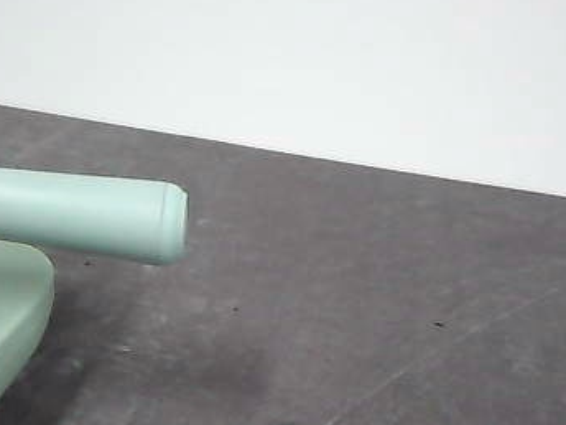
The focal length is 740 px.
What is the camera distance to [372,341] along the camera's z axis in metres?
0.43

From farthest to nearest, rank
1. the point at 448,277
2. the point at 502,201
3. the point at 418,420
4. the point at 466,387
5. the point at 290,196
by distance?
the point at 502,201 > the point at 290,196 > the point at 448,277 > the point at 466,387 > the point at 418,420

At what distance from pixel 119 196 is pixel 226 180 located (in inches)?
14.65

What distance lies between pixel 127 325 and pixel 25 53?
16.25 inches

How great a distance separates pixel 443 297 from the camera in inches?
19.60

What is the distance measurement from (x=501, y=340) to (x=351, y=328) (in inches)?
3.67

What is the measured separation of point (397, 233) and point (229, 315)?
0.20 m

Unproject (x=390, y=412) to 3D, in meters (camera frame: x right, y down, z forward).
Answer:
(0.055, 0.102, 0.373)

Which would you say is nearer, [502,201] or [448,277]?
[448,277]

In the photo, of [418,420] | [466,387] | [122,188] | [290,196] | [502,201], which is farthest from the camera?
[502,201]

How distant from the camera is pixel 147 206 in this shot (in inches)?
10.71

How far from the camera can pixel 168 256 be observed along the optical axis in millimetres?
275

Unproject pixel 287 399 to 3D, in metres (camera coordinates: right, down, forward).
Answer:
(0.002, 0.095, 0.371)

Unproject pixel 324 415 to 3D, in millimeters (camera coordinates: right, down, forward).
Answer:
(21, 101, 362)

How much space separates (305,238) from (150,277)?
0.14 m

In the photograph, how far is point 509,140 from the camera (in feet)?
2.31

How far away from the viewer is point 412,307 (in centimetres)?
47.9

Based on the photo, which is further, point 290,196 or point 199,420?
point 290,196

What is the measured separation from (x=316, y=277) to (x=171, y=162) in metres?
0.23

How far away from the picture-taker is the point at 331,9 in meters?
0.68

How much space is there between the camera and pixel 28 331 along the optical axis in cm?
31.5

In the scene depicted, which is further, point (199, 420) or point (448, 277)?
point (448, 277)

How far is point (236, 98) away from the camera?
720 mm
